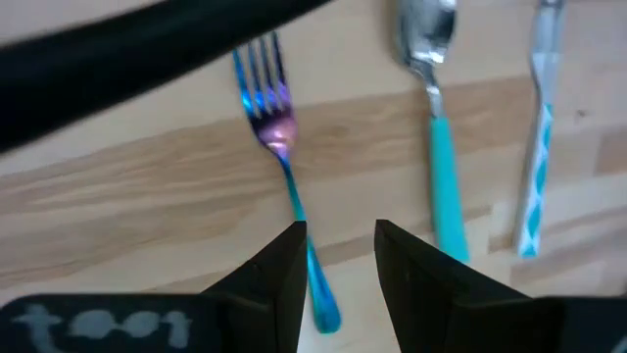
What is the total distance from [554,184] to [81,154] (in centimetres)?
32.5

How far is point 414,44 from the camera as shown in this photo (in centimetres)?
17.5

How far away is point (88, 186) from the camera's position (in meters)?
0.158

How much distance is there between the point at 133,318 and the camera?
1.36 inches

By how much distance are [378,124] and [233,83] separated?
0.288 ft

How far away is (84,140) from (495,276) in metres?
0.307

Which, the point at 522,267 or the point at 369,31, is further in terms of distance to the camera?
the point at 522,267

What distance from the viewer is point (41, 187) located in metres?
0.153

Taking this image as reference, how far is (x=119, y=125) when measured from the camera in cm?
15.4

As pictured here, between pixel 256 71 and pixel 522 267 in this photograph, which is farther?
pixel 522 267

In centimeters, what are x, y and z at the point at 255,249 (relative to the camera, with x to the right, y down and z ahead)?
(-3.7, 4.3, 19.6)

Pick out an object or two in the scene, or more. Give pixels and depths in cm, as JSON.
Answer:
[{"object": "knife", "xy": [538, 147], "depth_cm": 23.3}, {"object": "fork", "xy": [266, 109], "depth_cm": 17.2}, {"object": "teal-handled spoon", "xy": [436, 128], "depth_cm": 20.0}]

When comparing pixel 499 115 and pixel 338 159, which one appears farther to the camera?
pixel 499 115

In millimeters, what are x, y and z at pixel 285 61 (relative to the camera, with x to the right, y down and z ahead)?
(-16, -62, 167)

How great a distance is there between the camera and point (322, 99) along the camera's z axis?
0.589 feet

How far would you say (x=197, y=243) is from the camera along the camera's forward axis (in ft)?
0.604

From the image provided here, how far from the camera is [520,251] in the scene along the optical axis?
255 mm

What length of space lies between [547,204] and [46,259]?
34.7cm
